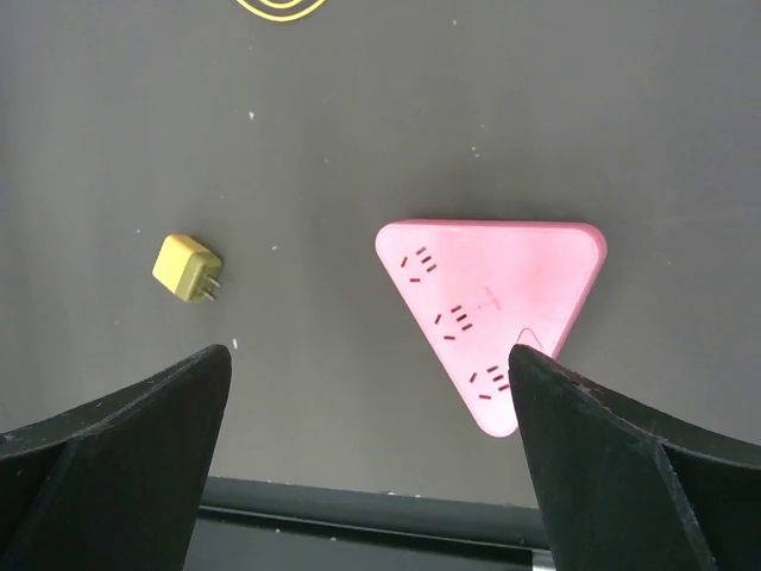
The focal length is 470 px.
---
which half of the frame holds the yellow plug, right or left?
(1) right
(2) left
2

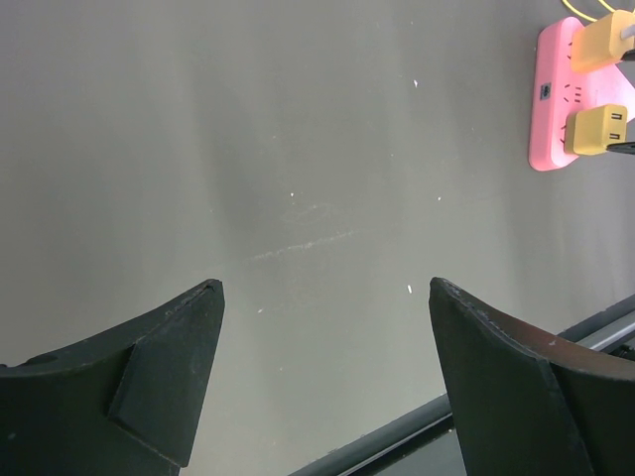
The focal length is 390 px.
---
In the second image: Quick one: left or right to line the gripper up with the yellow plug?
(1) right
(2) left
1

